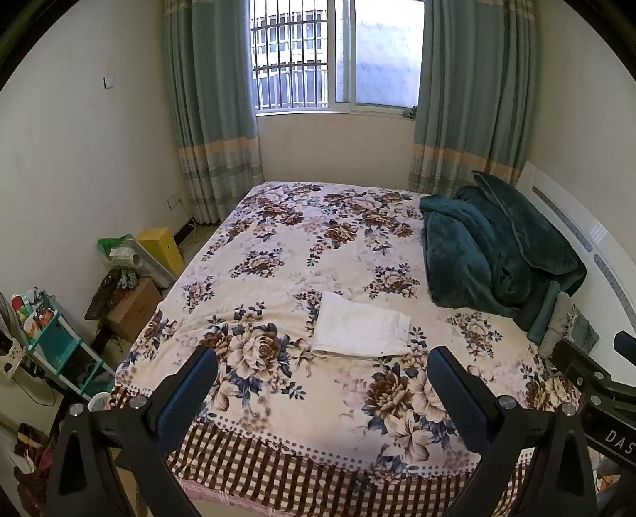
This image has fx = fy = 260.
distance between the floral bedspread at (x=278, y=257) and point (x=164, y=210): 1.30 m.
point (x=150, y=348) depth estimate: 0.69 m.
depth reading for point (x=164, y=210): 1.72 m.
